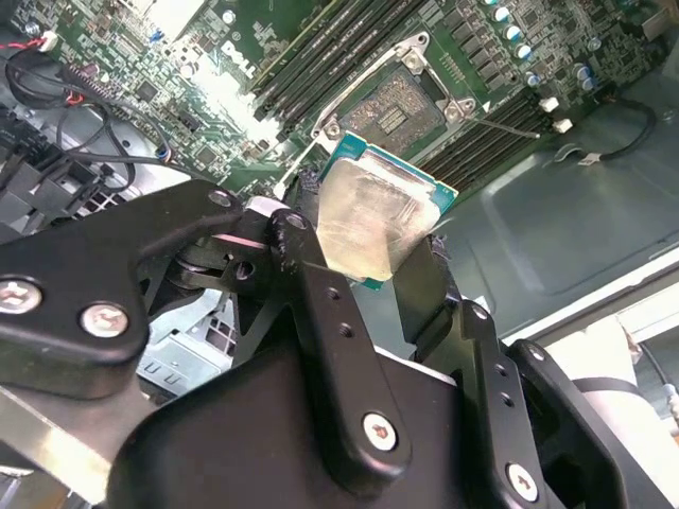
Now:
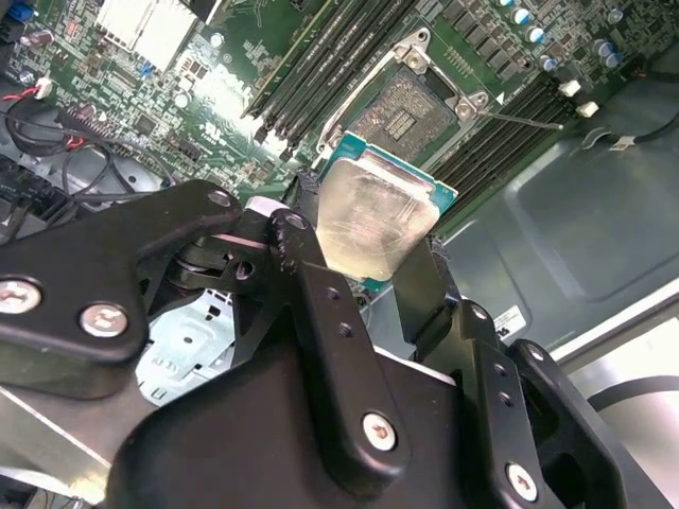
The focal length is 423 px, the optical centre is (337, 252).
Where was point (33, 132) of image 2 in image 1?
[32, 83]
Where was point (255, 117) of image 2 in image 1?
[257, 95]
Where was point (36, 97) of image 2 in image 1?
[40, 49]
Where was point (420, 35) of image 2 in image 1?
[420, 38]
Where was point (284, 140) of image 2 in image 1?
[282, 122]
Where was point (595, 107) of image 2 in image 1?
[569, 124]
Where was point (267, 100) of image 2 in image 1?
[270, 81]
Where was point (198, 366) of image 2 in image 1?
[175, 331]
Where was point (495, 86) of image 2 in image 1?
[483, 94]
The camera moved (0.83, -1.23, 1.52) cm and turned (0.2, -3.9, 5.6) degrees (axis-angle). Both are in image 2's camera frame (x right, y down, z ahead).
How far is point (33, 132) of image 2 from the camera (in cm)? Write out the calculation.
In image 1: (32, 83)
Lens distortion: small
Without the rotation = (32, 83) rotated by (-0.2, 3.9, -5.6) degrees = (60, 120)
Parallax in x = 60 − 33 = 27 px
Pixels from centre = 60 − 337 = -277 px
Depth = (focal length × move right − pixels from centre × move ahead) / parallax = (423 × 0.83 − (-277) × 1.52) / 27 = (351.09 − (-421.04)) / 27 = 772.13 / 27 = 28.6 cm
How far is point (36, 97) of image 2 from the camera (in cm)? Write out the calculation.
In image 1: (40, 49)
Lens distortion: small
Without the rotation = (40, 49) rotated by (-0.2, 3.9, -5.6) degrees = (64, 87)
Parallax in x = 64 − 36 = 28 px
Pixels from centre = 64 − 337 = -273 px
Depth = (focal length × move right − pixels from centre × move ahead) / parallax = (423 × 0.83 − (-273) × 1.52) / 28 = (351.09 − (-414.96)) / 28 = 766.05 / 28 = 27.4 cm
